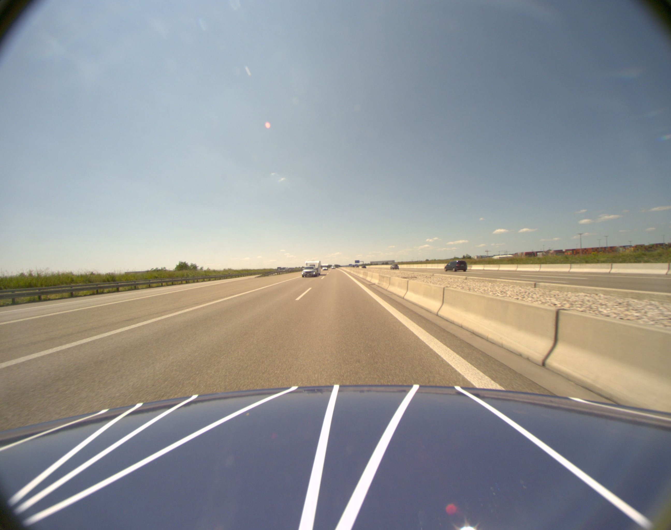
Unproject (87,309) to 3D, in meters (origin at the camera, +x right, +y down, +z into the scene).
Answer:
(-11.32, 1.88, 10.70)

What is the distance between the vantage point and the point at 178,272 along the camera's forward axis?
1425 inches

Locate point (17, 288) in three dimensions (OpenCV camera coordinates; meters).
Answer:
(-22.39, 1.48, 16.51)

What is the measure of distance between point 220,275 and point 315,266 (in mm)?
22898

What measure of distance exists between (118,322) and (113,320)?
0.48 m

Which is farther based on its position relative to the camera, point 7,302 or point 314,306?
point 7,302

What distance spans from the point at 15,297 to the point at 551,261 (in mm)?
48718

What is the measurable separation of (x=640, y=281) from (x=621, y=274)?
7.38 meters

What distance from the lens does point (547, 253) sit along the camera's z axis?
32.1m

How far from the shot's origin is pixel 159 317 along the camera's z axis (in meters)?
8.36

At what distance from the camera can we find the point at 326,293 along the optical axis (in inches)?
560

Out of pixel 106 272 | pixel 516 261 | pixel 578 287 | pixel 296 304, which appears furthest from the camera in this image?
pixel 516 261

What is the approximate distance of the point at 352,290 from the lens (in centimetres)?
1509

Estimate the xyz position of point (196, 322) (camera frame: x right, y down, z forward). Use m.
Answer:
(-4.40, 1.72, 7.41)

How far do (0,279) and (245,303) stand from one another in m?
19.2

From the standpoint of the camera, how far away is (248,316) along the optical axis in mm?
8207

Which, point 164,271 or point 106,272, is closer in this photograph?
point 106,272

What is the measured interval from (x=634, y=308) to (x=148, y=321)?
12.0 m

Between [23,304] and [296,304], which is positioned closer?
[296,304]

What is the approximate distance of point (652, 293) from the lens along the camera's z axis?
9.74 meters

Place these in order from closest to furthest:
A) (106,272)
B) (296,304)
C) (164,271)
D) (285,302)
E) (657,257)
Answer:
(296,304) < (285,302) < (657,257) < (106,272) < (164,271)

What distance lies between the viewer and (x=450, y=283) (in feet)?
32.1

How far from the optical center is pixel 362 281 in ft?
74.2
